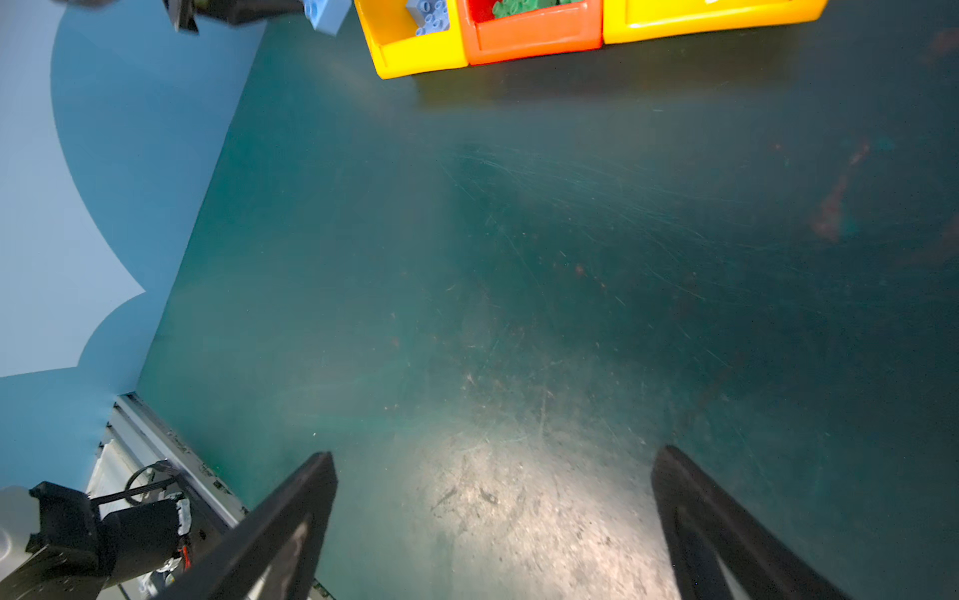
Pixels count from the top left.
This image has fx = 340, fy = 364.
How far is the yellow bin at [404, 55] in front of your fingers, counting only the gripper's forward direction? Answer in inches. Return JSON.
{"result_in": 12.9}

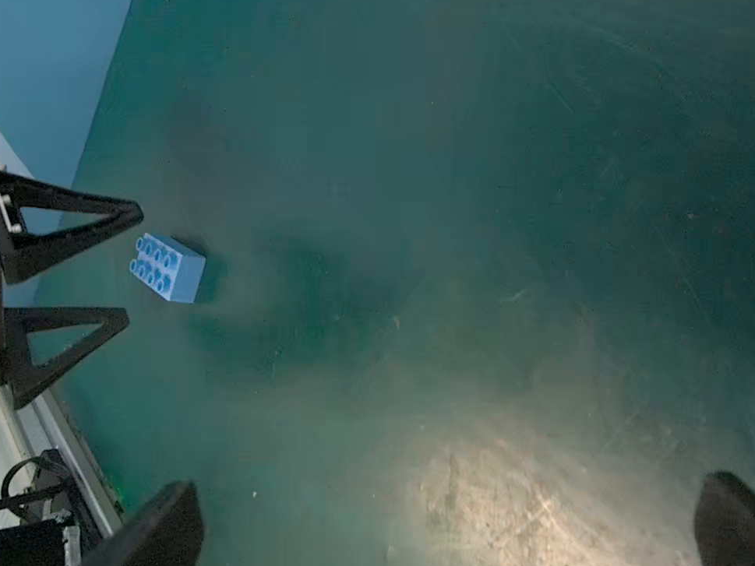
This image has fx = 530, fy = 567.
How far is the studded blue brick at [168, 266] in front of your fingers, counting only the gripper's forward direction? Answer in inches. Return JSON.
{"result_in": 9.8}

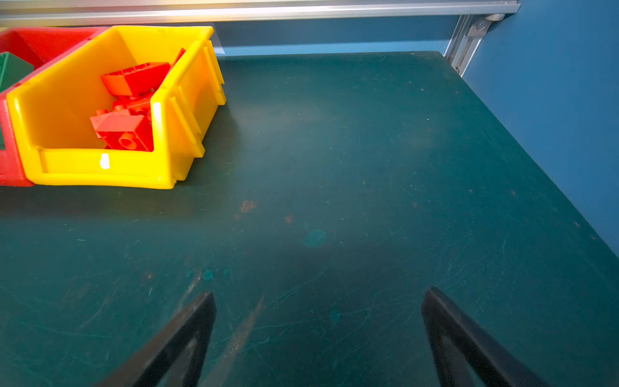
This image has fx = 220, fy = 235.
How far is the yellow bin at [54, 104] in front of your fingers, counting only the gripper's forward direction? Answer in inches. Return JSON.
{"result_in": 5.0}

